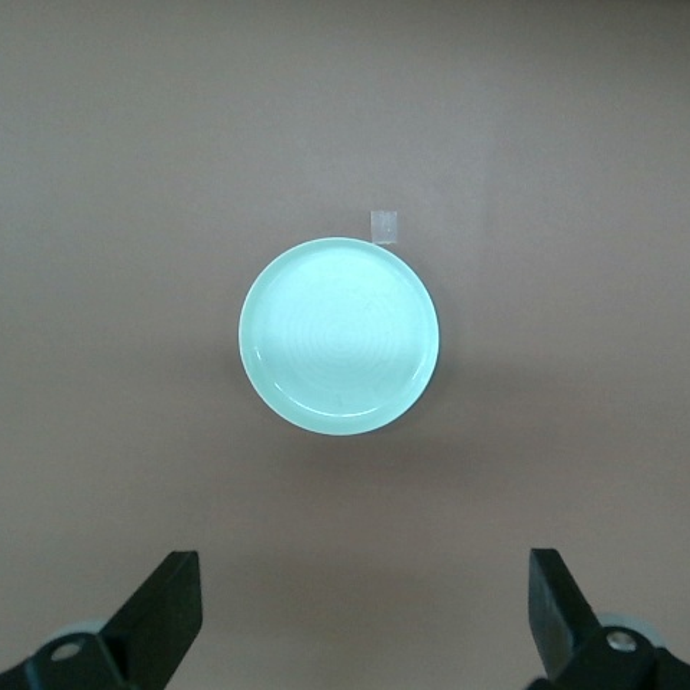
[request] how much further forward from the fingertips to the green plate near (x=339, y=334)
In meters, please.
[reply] About 0.374 m, forward only.
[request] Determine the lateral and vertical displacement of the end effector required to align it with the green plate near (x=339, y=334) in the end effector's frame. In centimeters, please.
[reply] You'd move 4.7 cm left and 4.6 cm up.
